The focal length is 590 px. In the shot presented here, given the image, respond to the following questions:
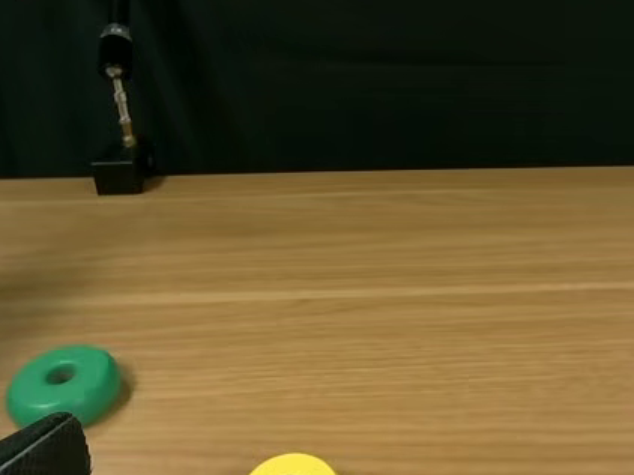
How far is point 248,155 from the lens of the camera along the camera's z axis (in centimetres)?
75.7

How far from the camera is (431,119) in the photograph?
71.3 centimetres

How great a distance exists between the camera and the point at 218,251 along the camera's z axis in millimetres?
490

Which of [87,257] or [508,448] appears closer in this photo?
[508,448]

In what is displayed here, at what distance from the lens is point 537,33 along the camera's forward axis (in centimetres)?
65.5

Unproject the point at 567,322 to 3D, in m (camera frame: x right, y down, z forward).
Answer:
(0.169, 0.057, 0.381)

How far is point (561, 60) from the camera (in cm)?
66.6

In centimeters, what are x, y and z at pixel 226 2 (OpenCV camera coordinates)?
(-10.3, -27.1, 67.6)

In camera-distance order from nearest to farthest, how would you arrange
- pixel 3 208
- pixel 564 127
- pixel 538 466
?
1. pixel 538 466
2. pixel 3 208
3. pixel 564 127

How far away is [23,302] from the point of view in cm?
44.0

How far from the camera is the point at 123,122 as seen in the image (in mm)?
614

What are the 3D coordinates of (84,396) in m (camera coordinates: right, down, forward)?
(-0.124, 0.085, 0.322)

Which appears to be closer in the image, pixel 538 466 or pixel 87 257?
pixel 538 466

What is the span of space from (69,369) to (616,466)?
299 millimetres

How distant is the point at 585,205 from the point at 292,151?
1.200 ft

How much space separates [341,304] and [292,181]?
230 mm

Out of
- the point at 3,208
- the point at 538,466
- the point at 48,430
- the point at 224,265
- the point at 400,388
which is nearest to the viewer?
the point at 48,430

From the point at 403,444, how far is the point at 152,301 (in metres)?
0.217

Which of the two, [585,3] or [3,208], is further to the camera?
[585,3]

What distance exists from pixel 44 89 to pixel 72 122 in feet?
0.155

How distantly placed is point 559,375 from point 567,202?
251mm

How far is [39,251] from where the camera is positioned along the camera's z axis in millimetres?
506

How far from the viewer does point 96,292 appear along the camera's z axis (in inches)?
17.58
